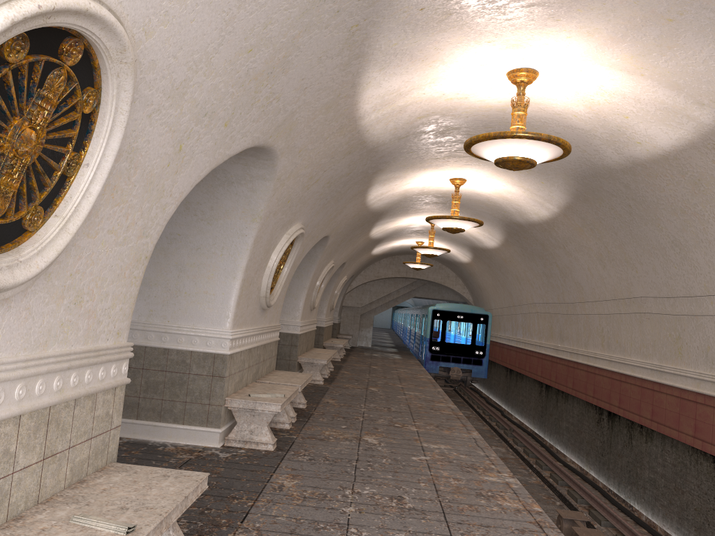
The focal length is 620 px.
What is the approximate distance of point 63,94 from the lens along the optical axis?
240 centimetres

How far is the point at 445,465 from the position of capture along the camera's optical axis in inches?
262

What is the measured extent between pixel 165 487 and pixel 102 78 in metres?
2.16

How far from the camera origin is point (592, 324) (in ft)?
37.7

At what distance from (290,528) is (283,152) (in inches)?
122

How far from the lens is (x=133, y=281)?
3.78 meters

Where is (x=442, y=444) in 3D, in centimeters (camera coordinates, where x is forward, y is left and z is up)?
(778, -107, -222)

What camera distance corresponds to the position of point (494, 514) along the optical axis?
5.15 metres

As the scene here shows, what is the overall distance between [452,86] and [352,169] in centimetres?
217

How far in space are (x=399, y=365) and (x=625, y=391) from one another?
9759 mm

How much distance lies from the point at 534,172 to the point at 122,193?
7.21m

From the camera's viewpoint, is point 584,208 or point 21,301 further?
point 584,208

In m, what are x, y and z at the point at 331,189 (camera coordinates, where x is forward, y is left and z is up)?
(8.26, 0.35, 1.05)

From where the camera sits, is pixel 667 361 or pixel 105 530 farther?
pixel 667 361

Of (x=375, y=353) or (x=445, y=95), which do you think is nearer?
(x=445, y=95)

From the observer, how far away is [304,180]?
6.85 m

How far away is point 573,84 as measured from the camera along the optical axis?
605 centimetres

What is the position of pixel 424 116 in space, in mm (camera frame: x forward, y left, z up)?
(7121, -775, 1738)

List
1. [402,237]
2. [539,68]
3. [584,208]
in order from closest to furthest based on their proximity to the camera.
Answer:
[539,68] < [584,208] < [402,237]

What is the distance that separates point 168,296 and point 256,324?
5.18ft

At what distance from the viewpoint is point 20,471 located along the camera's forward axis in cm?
279

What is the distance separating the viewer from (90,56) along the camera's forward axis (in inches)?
96.3

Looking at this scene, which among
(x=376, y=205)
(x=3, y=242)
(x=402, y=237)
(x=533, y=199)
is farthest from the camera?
(x=402, y=237)
